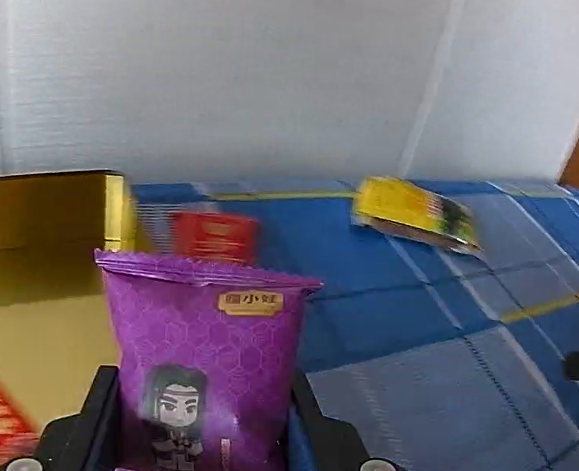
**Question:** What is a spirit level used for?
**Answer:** It is used to check whether a surface is perfectly horizontal or vertical.

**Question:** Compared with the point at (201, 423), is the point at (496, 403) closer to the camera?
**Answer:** no

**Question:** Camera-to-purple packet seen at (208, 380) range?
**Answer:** 3.6 in

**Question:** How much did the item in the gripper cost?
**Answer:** The photo can't tell me that.

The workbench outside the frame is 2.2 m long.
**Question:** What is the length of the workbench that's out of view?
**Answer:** The workbench is 2.2 m long.

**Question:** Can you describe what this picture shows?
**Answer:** A shiny purple packet with a cartoon face on it is held up close between dark gripper fingers, with a yellowish box and blurry red and yellow items on a blue checked surface behind it.

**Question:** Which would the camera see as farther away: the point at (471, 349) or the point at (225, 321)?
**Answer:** the point at (471, 349)

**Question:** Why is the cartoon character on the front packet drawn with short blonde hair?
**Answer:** The character's hair is actually long and dark, not short and blonde.

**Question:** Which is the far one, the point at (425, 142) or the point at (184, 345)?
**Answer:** the point at (425, 142)

